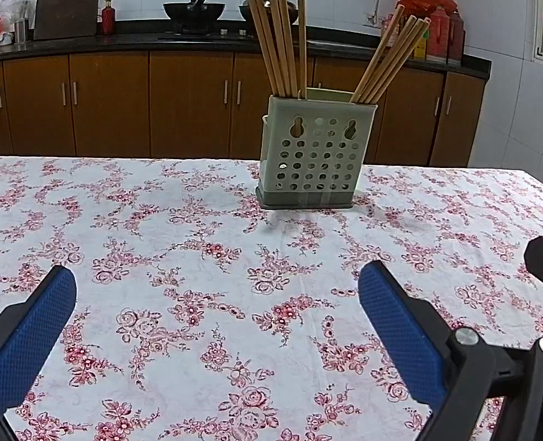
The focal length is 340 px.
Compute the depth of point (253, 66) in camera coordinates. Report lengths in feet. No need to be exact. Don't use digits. five feet
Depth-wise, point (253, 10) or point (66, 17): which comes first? point (253, 10)
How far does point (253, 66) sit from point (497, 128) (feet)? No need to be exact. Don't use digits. five feet
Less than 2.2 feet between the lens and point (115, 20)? no
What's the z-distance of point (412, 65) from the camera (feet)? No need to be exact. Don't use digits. five feet
